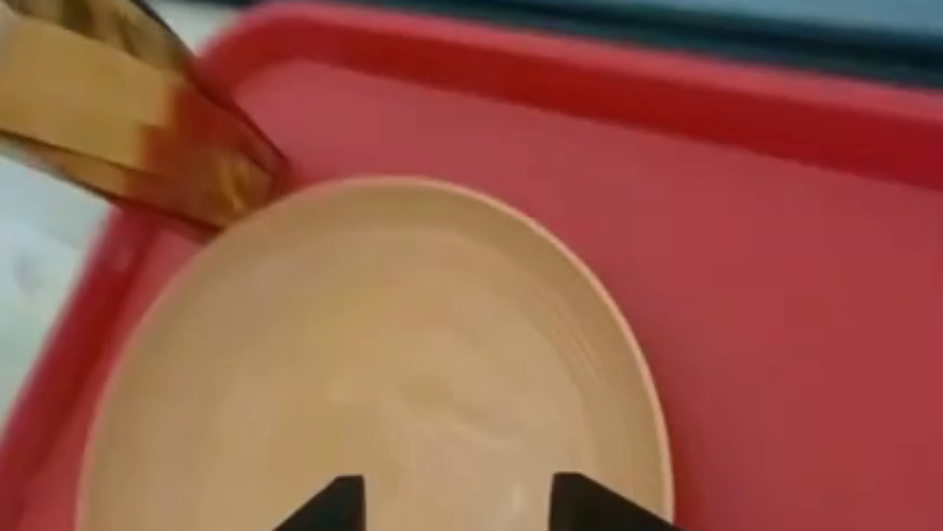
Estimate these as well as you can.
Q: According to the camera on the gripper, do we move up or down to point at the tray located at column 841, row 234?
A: up
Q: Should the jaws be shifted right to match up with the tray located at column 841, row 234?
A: yes
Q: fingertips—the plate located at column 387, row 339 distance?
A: 220 millimetres
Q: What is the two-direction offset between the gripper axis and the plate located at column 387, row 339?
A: left 8 millimetres / down 44 millimetres
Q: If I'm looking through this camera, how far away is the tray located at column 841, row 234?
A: 258 millimetres
